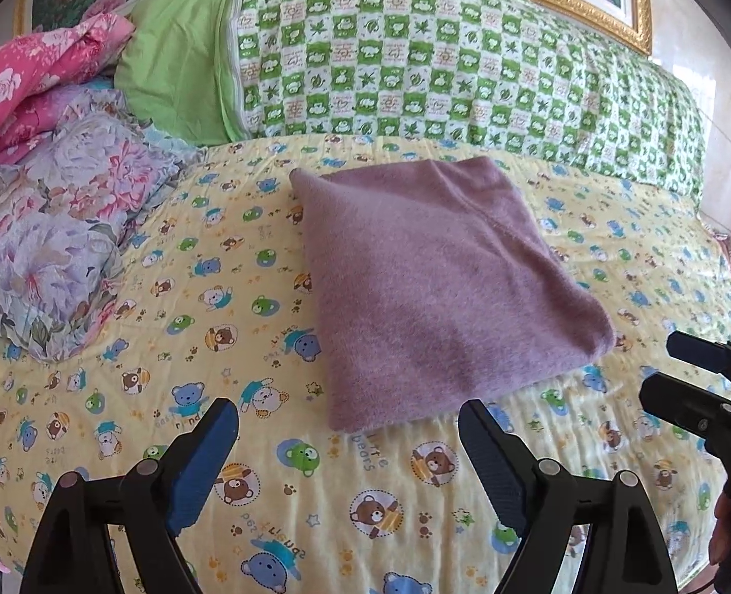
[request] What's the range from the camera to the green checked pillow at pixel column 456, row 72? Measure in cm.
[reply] 41.1
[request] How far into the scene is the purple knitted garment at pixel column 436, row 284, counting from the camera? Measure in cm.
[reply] 22.4
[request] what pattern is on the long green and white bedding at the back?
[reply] checks with little cartoon prints
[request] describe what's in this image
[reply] A folded mauve cloth item lies on a bed with a cartoon-print sheet, with bedding piled around it and black gripper jaws in the foreground.
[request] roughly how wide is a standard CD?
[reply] about 12 cm
